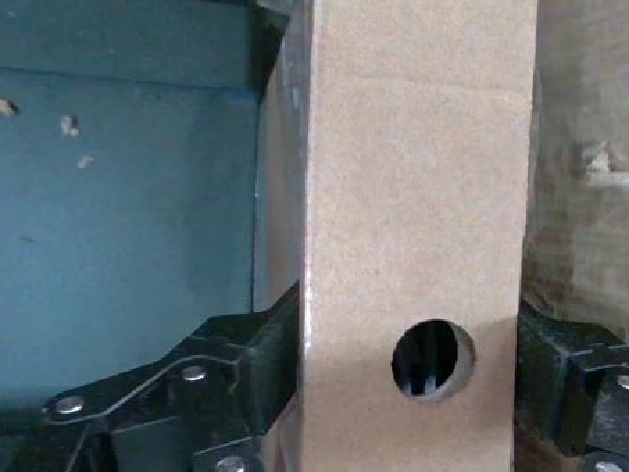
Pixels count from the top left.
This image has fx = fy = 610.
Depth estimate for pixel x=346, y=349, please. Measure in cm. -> 13.1 cm
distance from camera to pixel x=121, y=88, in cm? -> 31.8 cm
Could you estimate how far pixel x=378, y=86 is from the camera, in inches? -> 5.1 in
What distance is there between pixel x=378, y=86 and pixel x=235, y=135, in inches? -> 8.2 in
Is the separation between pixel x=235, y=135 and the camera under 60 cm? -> Yes
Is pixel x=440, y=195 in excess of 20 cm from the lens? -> No
